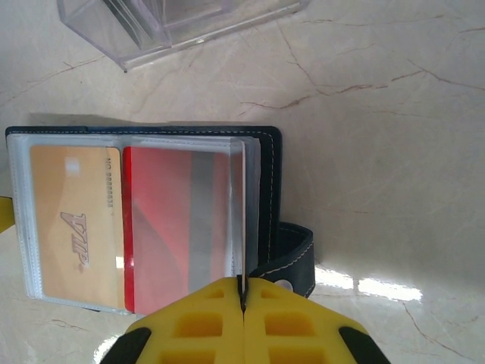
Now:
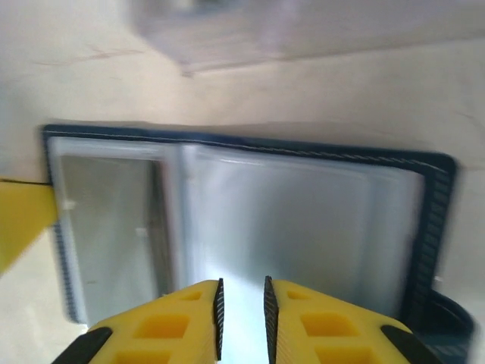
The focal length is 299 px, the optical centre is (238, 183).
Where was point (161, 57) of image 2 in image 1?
[108, 62]
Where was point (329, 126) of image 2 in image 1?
[214, 88]
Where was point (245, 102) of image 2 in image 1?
[161, 83]
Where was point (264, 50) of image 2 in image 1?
[170, 45]
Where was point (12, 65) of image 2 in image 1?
[13, 86]
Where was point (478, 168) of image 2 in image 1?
[309, 99]
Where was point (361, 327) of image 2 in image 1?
on the gripper
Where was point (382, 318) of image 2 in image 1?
on the gripper
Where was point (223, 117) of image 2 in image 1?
[148, 96]
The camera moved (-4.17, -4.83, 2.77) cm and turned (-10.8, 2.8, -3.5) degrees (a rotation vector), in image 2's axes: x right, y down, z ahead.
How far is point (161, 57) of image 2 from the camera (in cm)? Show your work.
Same point in image 1: (108, 62)
Lens distortion: small
Corrected for the turn = (108, 62) rotated by (10.8, -2.8, 3.5) degrees = (86, -24)
Parallax in y = -24 - 57 = -81 px
Pixels from centre = -24 - 183 = -207 px
Depth = (focal length * move down - pixels from centre * move ahead) / parallax = (299 * (-4.83) - (-207) * 2.77) / (-81) = (-1444.17 - (-573.39)) / (-81) = -870.78 / (-81) = 10.8 cm
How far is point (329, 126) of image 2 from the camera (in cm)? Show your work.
Same point in image 1: (214, 88)
Lens distortion: small
Corrected for the turn = (214, 88) rotated by (10.8, -2.8, 3.5) degrees = (205, 19)
Parallax in x = 205 - 329 = -124 px
Pixels from centre = 205 - 238 = -33 px
Depth = (focal length * move right - pixels from centre * move ahead) / parallax = (299 * (-4.17) - (-33) * 2.77) / (-124) = (-1246.83 - (-91.41)) / (-124) = -1155.42 / (-124) = 9.3 cm
